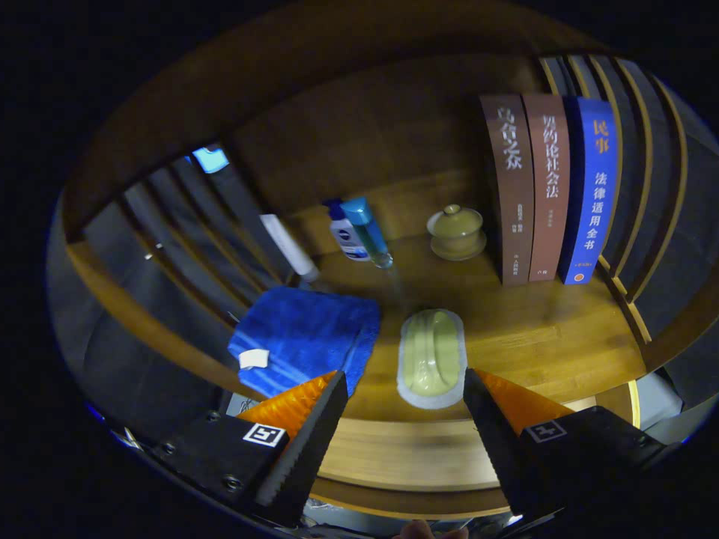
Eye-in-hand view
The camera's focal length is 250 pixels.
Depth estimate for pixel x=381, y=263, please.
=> 0.403 meters
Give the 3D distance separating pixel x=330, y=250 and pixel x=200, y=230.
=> 0.271 meters
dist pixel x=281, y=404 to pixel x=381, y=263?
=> 0.324 meters
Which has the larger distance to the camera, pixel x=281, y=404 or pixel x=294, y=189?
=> Pixel x=294, y=189
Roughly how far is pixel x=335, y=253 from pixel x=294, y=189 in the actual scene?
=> 0.168 meters
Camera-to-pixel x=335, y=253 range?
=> 0.501 meters
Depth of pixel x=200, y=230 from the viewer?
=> 0.310 meters
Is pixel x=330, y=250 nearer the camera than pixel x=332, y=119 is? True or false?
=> False
